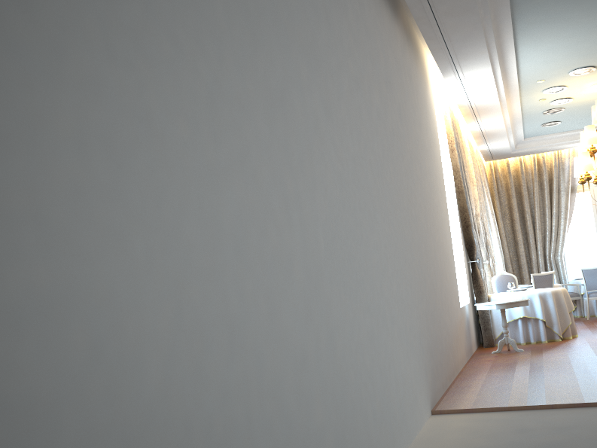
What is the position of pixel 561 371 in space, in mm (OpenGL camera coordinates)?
(3057, -1712, -7641)

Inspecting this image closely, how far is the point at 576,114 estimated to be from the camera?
45.2 ft

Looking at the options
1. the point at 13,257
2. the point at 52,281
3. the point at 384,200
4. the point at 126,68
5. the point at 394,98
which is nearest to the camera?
the point at 13,257

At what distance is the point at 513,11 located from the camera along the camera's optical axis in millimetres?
7964

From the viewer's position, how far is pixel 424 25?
747 cm

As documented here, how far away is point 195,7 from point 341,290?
1962 mm

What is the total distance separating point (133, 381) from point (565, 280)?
15.8m

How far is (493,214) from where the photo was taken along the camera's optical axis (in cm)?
1545

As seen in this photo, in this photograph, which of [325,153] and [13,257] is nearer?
[13,257]

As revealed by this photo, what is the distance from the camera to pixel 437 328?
7.24 m

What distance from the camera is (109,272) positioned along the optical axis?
1.88 metres

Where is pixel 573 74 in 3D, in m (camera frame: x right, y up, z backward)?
(4.52, 2.46, -10.78)

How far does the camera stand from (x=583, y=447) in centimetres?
456

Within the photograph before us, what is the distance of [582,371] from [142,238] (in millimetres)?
6760

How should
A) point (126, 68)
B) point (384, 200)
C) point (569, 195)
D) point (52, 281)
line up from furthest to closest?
point (569, 195), point (384, 200), point (126, 68), point (52, 281)

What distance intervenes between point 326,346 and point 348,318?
1.68 feet

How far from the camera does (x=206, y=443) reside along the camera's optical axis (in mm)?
2257

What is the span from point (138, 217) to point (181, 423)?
663 mm

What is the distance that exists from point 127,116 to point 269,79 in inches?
52.7

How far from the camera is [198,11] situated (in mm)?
2638

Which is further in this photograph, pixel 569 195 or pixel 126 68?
pixel 569 195

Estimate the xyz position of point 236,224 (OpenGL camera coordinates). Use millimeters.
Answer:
(-249, -3, -2714)

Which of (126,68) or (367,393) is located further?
(367,393)
